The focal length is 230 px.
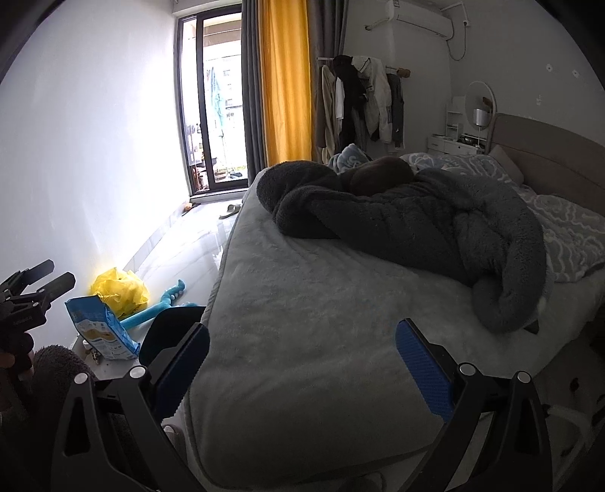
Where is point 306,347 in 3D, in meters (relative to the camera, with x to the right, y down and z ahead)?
(0.007, 0.120, 0.287)

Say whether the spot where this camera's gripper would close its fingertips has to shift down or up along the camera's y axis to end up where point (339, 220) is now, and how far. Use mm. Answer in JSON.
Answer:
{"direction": "up", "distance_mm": 114}

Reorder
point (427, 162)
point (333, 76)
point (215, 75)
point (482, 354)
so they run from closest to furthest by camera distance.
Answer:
1. point (482, 354)
2. point (427, 162)
3. point (333, 76)
4. point (215, 75)

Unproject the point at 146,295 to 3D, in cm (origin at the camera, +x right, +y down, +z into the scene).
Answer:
(-79.6, 20.3, 98.8)

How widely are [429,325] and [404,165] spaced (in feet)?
1.68

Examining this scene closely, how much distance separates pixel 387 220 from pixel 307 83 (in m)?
1.90

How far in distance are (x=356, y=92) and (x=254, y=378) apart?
6.777 ft

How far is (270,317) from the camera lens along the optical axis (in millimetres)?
336

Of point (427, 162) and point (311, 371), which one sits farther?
point (427, 162)

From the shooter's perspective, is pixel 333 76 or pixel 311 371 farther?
pixel 333 76

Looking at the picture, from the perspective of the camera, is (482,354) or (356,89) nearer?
(482,354)

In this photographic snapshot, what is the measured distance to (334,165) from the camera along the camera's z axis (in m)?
0.89

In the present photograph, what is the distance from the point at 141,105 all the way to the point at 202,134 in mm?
919

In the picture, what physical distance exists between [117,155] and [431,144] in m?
2.87

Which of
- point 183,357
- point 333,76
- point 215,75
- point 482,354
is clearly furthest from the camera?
point 215,75

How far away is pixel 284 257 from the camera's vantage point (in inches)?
19.46

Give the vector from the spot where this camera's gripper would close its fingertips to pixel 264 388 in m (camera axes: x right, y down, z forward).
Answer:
(-0.045, 0.120, 0.110)

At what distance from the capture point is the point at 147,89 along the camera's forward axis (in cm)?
120.7

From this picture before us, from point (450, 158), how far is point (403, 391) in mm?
1492

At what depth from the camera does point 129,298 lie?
892 mm

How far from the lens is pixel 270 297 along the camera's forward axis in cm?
37.7

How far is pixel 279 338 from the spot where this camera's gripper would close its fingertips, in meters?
0.19

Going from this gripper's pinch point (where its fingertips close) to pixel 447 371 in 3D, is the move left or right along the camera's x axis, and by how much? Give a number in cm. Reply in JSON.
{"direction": "right", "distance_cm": 5.2}

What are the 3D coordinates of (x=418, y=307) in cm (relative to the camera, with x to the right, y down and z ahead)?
(19.3, 8.7, 34.4)

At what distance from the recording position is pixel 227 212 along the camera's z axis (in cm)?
195.5

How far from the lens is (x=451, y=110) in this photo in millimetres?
1819

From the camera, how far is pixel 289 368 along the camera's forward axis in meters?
0.26
